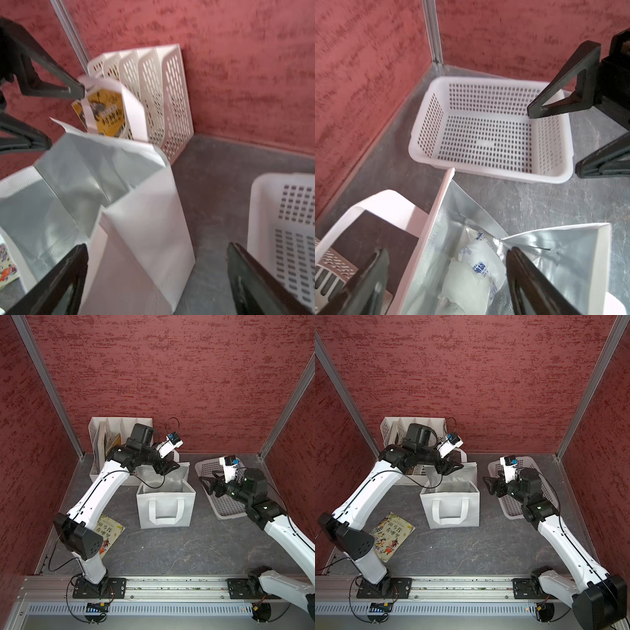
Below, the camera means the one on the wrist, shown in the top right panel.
<question>Is the ice pack at 470,275 on the left or right of the gripper as seen in the photo?</question>
<answer>Right</answer>
<question>Relative to the hand, does the upright loop handle at 388,201 fall on the left or right?</question>
<answer>Left</answer>
<question>How far must I push the gripper forward so the fingertips line up with the upright loop handle at 388,201?</question>
<answer>58mm</answer>
<question>How far is the ice pack at 470,275 beyond where the jaws currently end, along the gripper axis?</question>
<answer>140mm</answer>
<question>up or down, gripper frame, gripper line to the ice pack at 470,275, how far</question>
<answer>Down: 251mm</answer>
